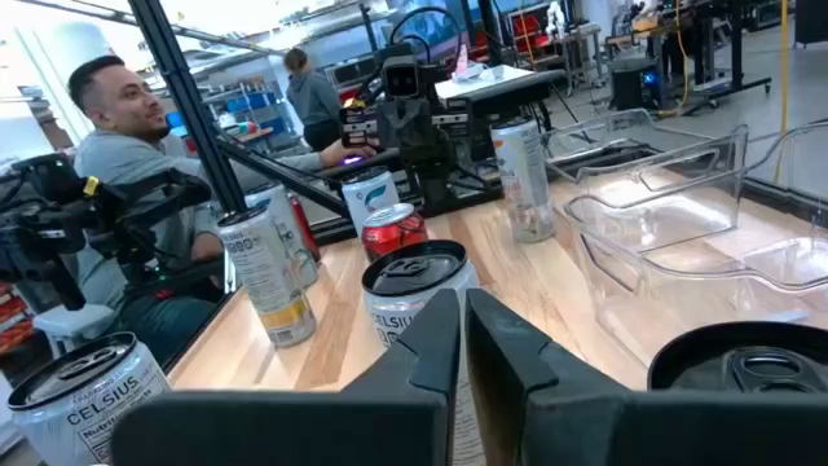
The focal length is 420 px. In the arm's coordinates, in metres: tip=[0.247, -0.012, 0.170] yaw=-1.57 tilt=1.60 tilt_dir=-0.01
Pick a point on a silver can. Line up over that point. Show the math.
Silver can: at (515, 135)
Going straight down, the gripper lands: below the image
Gap right in the image ≈ 0.096 m
Gap up in the image ≈ 0.417 m
Image right, in the arm's axes = (cos(yaw), sin(yaw)) = (cos(-1.57), sin(-1.57)) = (0.001, -1.000)
Image up, in the arm's axes = (-sin(yaw), cos(yaw)) = (1.000, 0.001)
Move = gap right × image right + gap up × image up = 0.096 × (0.001, -1.000) + 0.417 × (1.000, 0.001) = (0.417, -0.096) m
Goal = tip + move = (0.247, -0.012) + (0.417, -0.096) = (0.664, -0.108) m
Distance to move = √(0.417² + (-0.096)²) = 0.428 m
Already lined up (within 0.02 m)? 0.428 ≥ 0.02, so no
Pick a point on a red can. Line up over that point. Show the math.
Red can: at (395, 224)
Going straight down, the gripper lands: below the image
Gap right in the image ≈ -0.054 m
Gap up in the image ≈ 0.286 m
Image right, in the arm's axes = (cos(yaw), sin(yaw)) = (cos(-1.57), sin(-1.57)) = (0.001, -1.000)
Image up, in the arm's axes = (-sin(yaw), cos(yaw)) = (1.000, 0.001)
Move = gap right × image right + gap up × image up = -0.054 × (0.001, -1.000) + 0.286 × (1.000, 0.001) = (0.286, 0.054) m
Goal = tip + move = (0.247, -0.012) + (0.286, 0.054) = (0.533, 0.042) m
Distance to move = √(0.286² + 0.054²) = 0.291 m
Already lined up (within 0.02 m)? 0.291 ≥ 0.02, so no
